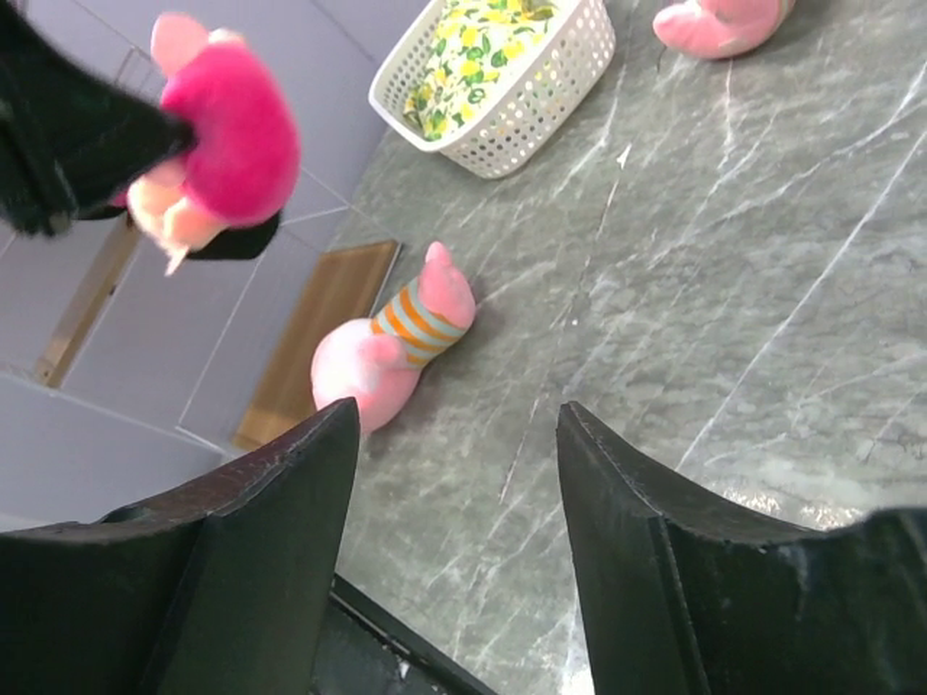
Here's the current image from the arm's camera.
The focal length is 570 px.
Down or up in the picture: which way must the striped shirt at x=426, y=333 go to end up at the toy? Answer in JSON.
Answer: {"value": "up"}
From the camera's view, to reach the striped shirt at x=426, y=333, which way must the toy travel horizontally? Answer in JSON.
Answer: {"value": "left"}
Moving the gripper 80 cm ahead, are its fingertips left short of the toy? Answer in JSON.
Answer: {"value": false}
